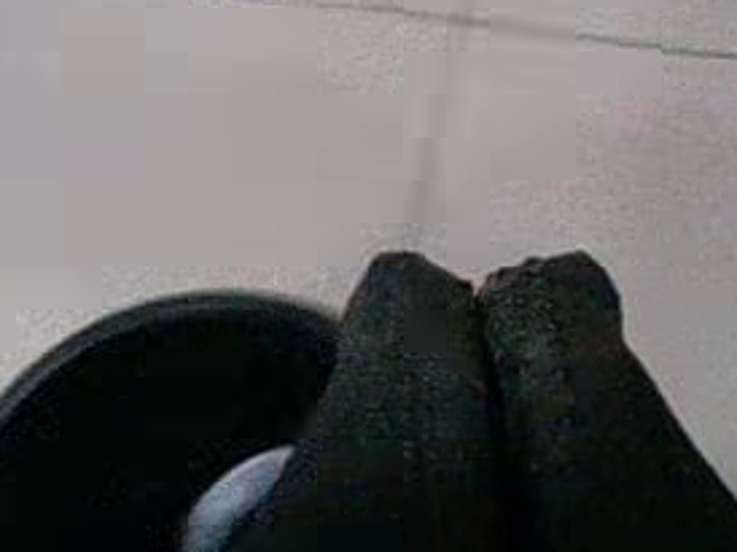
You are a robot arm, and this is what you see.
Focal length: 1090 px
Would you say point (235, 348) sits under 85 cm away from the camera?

Yes

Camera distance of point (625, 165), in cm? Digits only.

74.4

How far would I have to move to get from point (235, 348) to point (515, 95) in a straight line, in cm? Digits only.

33.3

